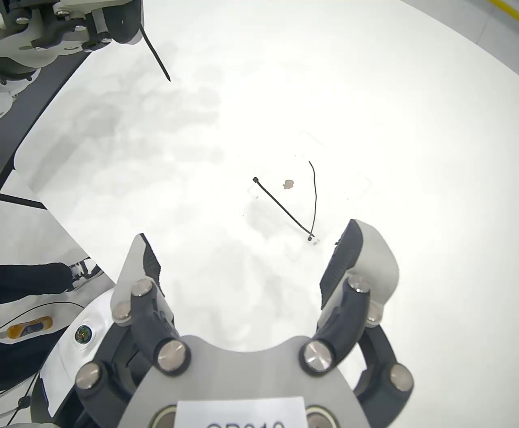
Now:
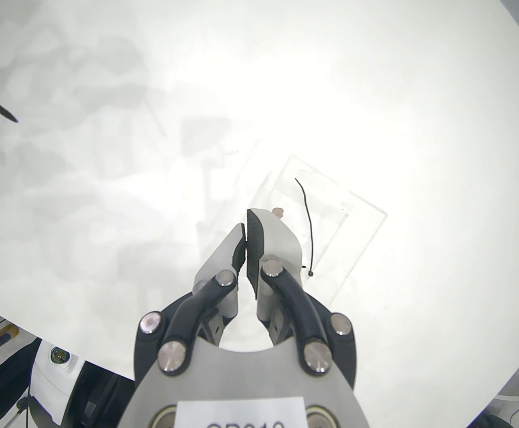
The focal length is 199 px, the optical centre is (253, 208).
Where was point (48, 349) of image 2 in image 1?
[76, 327]
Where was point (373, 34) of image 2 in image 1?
[366, 72]
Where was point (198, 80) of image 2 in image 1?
[246, 100]
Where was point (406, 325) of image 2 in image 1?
[423, 319]
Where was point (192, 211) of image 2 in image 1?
[228, 176]
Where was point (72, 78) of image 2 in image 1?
[175, 96]
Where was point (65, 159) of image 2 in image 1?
[159, 138]
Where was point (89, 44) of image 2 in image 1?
[189, 80]
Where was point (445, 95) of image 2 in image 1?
[433, 108]
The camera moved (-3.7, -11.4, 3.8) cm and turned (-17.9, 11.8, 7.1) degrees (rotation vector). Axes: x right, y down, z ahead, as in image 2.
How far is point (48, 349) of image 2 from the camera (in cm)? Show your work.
In image 1: (76, 327)
Lens distortion: too large to triangulate
Estimated depth ≈ 41.6 cm
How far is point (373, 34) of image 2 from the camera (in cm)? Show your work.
In image 1: (366, 72)
Lens distortion: too large to triangulate
Estimated depth ≈ 17.5 cm
